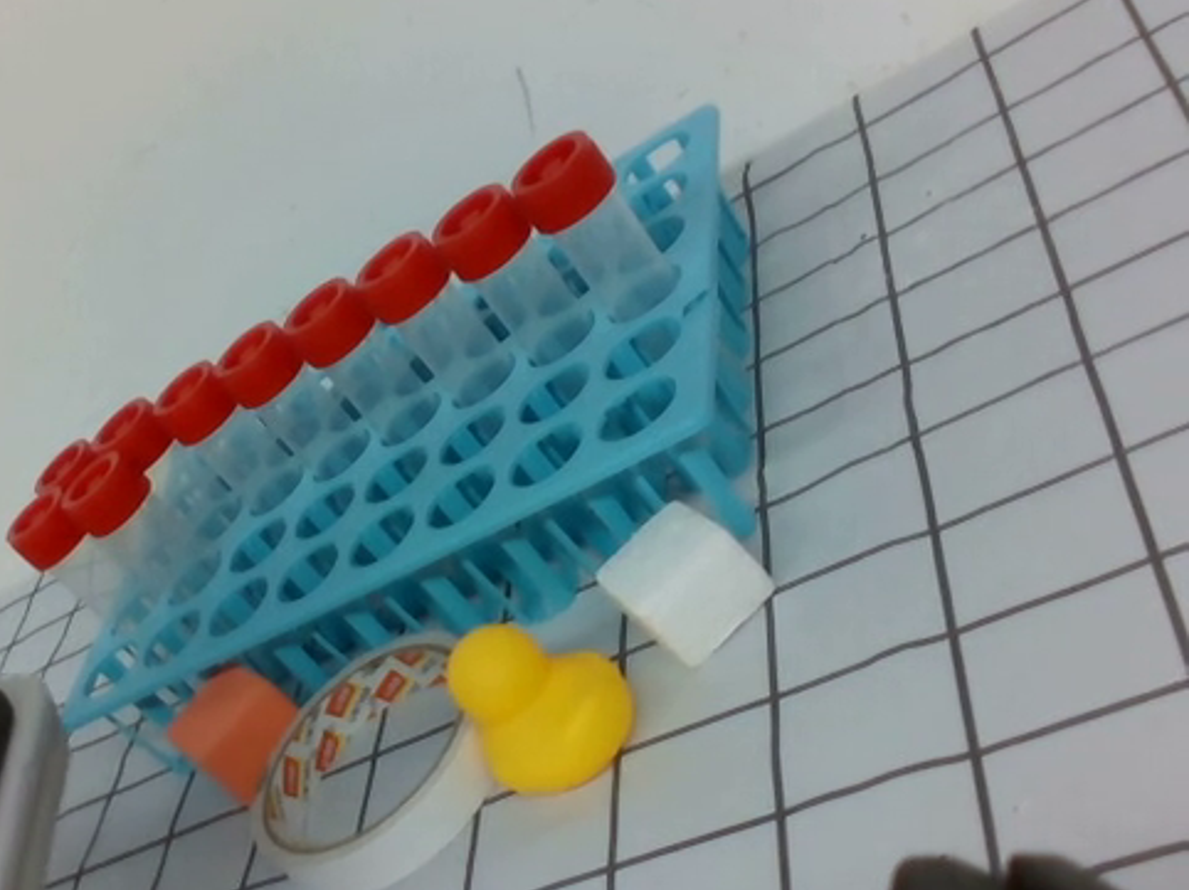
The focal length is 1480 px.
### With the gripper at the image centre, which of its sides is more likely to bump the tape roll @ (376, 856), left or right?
left

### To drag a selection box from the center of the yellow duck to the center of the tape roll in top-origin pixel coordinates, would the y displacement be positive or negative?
positive

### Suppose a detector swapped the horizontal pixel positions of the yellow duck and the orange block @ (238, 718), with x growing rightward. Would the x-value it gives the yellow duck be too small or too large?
too small

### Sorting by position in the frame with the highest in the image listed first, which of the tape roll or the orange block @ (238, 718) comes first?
the orange block

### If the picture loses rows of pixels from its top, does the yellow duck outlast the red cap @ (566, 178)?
yes

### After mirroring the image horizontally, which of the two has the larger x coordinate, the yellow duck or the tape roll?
the tape roll

